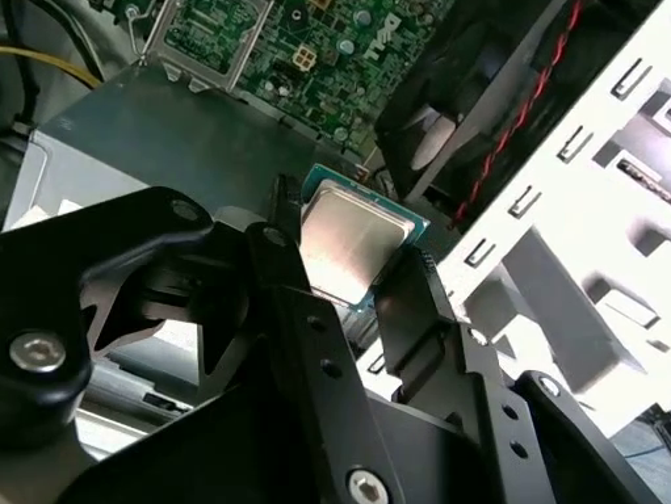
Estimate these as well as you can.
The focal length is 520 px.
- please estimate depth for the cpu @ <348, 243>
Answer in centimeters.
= 15.0
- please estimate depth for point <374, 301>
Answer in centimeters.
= 15.8
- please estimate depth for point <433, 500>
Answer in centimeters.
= 7.4
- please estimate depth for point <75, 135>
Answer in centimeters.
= 17.6
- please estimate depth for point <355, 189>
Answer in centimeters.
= 14.4
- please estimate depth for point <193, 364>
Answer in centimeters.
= 21.8
